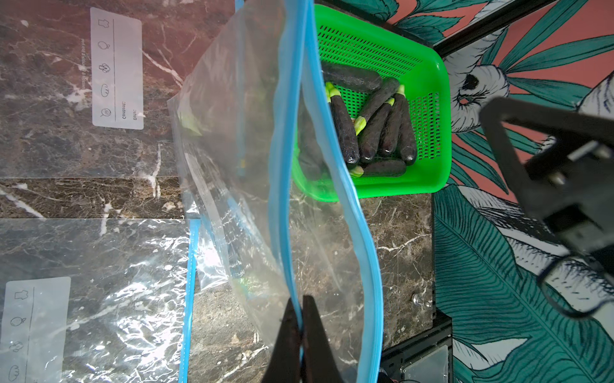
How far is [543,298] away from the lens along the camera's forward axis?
459 mm

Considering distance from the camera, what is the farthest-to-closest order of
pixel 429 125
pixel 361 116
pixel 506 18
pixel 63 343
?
pixel 506 18 → pixel 429 125 → pixel 361 116 → pixel 63 343

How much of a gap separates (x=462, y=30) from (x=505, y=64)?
146 mm

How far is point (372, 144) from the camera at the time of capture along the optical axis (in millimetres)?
422

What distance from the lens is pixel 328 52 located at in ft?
1.296

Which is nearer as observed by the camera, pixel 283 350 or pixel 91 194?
pixel 283 350

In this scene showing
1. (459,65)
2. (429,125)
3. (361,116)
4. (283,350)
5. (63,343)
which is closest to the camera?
(283,350)

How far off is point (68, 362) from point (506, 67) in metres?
0.955

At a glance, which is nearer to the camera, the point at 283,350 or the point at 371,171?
the point at 283,350

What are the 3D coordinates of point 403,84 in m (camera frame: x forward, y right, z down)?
(0.504, 0.240, -0.223)

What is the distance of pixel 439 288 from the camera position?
0.652 m

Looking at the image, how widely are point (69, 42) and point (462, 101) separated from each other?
2.705 ft

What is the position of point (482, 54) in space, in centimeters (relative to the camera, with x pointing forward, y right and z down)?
(57.2, 48.3, -32.8)

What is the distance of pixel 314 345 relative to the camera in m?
0.067

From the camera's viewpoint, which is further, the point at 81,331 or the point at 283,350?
the point at 81,331

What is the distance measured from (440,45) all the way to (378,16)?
0.819 feet

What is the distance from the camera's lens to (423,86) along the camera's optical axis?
0.487 m

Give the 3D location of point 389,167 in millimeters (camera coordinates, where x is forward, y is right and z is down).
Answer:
(461, 189, -37)

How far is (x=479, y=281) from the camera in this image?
0.560 meters

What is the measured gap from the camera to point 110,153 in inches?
10.96

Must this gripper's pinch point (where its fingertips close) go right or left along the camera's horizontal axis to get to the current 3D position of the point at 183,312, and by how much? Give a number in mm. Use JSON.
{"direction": "left", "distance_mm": 172}

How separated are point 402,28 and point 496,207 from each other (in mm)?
497

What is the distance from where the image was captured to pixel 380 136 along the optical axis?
17.73 inches

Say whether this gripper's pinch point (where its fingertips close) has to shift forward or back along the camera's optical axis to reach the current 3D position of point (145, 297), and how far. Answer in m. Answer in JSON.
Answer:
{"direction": "forward", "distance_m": 0.198}

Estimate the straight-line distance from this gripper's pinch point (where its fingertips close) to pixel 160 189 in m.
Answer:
0.291

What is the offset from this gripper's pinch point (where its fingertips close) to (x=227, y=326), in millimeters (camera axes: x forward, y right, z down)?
(246, -117, 159)

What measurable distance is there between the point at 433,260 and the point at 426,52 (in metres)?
0.487
